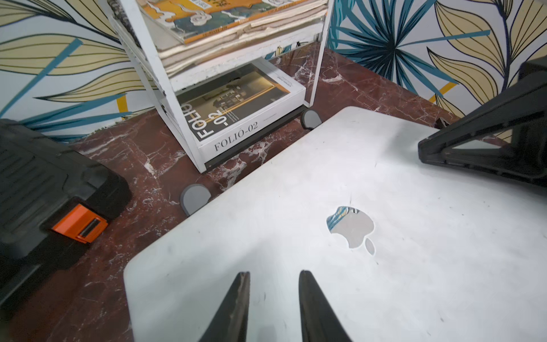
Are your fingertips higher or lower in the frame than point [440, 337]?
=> higher
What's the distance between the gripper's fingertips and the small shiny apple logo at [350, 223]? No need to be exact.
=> 9 centimeters
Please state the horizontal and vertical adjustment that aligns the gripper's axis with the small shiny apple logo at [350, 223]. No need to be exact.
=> right 6 centimeters and down 2 centimeters
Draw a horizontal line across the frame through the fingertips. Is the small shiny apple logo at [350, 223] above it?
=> yes
